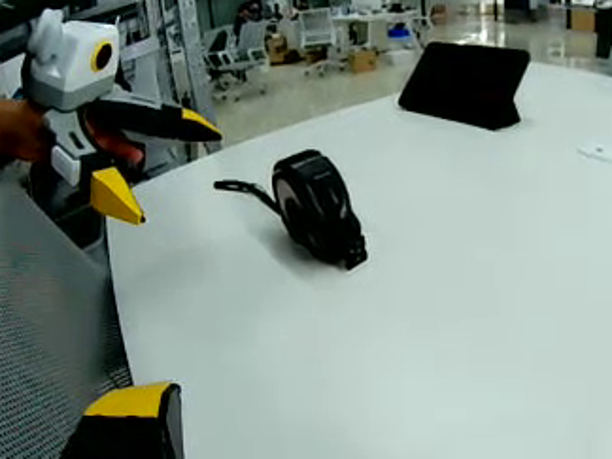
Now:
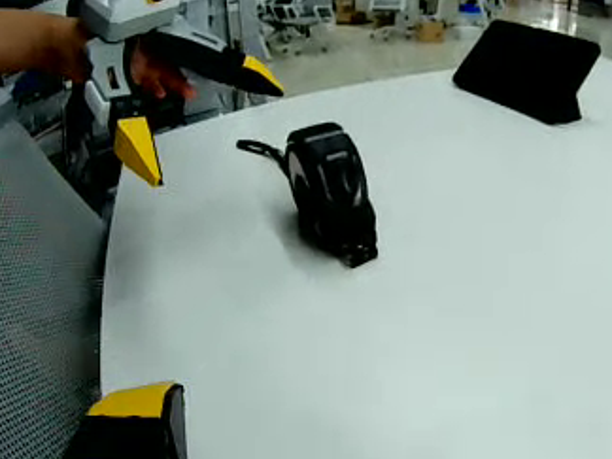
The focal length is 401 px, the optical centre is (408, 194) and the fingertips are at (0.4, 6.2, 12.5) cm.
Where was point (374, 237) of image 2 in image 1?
[362, 242]
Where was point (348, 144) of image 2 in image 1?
[329, 165]
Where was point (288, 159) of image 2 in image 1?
[274, 187]
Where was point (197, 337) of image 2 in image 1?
[206, 359]
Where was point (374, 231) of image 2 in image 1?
[362, 236]
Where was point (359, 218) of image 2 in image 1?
[347, 227]
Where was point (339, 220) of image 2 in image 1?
[330, 230]
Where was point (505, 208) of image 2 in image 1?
[468, 205]
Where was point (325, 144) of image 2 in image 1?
[310, 167]
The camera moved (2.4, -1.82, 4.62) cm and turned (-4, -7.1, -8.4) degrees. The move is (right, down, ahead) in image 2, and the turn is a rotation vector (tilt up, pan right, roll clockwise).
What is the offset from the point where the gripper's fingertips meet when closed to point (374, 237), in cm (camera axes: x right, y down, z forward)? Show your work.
In image 1: (362, 242)
Lens distortion: small
Corrected for the turn = (362, 242) rotated by (4, 7.1, 8.4) degrees = (407, 210)
Shift in x = 407 - 374 = 33 px
Pixels from centre = 407 - 408 = -1 px
Depth = (focal length · move right - pixels from centre · move ahead) / shift = (401 · 2.4 - (-1) · 4.62) / 33 = (962.4 - (-4.62)) / 33 = 967.02 / 33 = 29.3 cm
Right of the camera = (x - centre x) · depth / focal length = (374 - 408) · 29.3 / 401 = -2.5 cm
Down from the camera = (y - centre y) · depth / focal length = (237 - 194) · 29.3 / 401 = 3.1 cm
Offset = (right, down, depth) - fingertips = (-2.5, 3.1, 29.3) - (0.4, 6.2, 12.5) = (-2.9, -3.1, 16.8) cm
Is that point where the fingertips would close? no
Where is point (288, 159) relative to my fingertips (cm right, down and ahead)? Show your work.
In image 1: (274, 187)
Lens distortion: small
Corrected for the turn = (274, 187) rotated by (4, 7.1, 8.4) degrees = (331, 144)
Shift in x = 331 - 288 = 43 px
Pixels from centre = 331 - 408 = -77 px
Depth = (focal length · move right - pixels from centre · move ahead) / shift = (401 · 2.4 - (-77) · 4.62) / 43 = (962.4 - (-355.74)) / 43 = 1318.14 / 43 = 30.7 cm
Right of the camera ≈ -9.5 cm
Down from the camera ≈ -2.8 cm
Offset = (right, down, depth) - fingertips = (-9.5, -2.8, 30.7) - (0.4, 6.2, 12.5) = (-9.9, -9.0, 18.2) cm
Is that point where the fingertips would close? no
